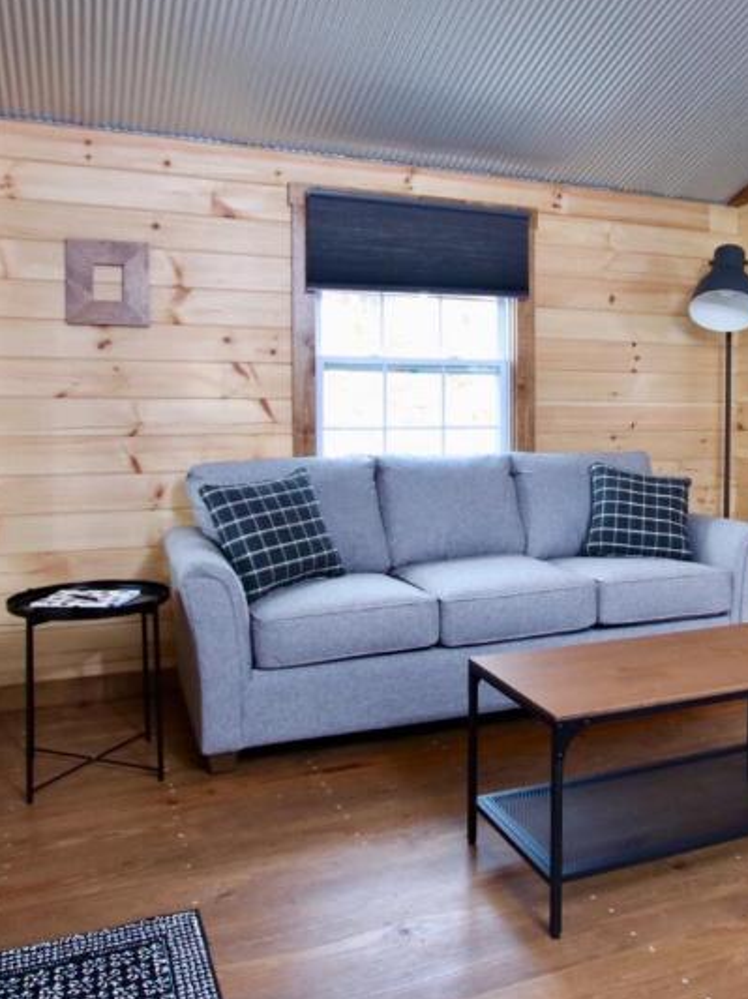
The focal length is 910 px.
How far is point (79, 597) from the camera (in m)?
2.73
